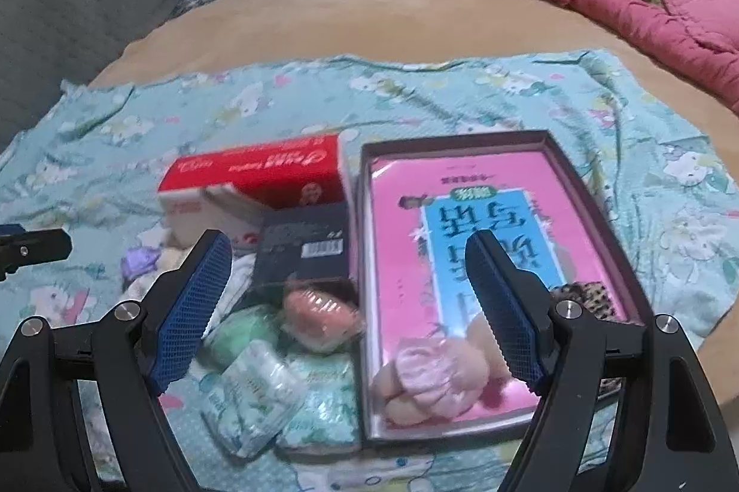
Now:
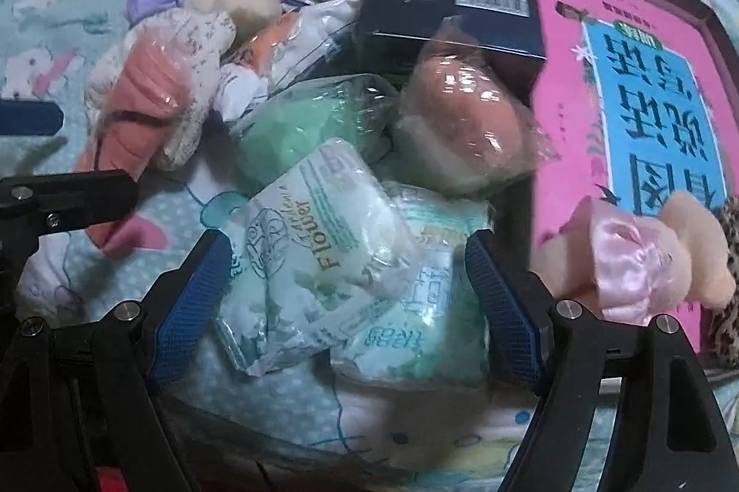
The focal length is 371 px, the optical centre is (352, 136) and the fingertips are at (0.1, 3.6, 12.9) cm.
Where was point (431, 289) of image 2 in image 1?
[315, 400]
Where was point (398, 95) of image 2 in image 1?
[280, 313]
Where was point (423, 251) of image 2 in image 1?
[307, 383]
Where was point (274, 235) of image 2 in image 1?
[235, 387]
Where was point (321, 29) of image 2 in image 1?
[241, 275]
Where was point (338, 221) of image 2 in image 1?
[259, 377]
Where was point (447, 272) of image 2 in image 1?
[323, 392]
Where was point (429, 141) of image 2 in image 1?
[297, 334]
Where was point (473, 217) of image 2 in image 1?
[338, 363]
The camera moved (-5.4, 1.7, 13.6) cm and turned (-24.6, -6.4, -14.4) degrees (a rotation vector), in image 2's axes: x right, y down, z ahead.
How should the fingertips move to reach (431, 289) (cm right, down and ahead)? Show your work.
Same point in image 1: (315, 400)
Lens distortion: too large to triangulate
Estimated depth ≈ 10.9 cm
Right of the camera ≈ 2.5 cm
Down from the camera ≈ 4.9 cm
Offset = (right, down, depth) − fingertips = (2.5, 4.9, 10.9) − (0.1, 3.6, 12.9) = (2.4, 1.3, -2.0) cm
Is that point where the fingertips would close? maybe
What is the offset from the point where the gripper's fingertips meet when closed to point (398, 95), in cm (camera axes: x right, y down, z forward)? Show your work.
Same point in image 1: (280, 313)
Lens distortion: too large to triangulate
Estimated depth ≈ 13.3 cm
Right of the camera = (x − centre x) × depth ÷ focal length = (398 − 352) × 13.3 ÷ 371 = 1.6 cm
Down from the camera = (y − centre y) × depth ÷ focal length = (95 − 136) × 13.3 ÷ 371 = -1.5 cm
Offset = (right, down, depth) − fingertips = (1.6, -1.5, 13.3) − (0.1, 3.6, 12.9) = (1.5, -5.1, 0.4) cm
Is that point where the fingertips would close? no
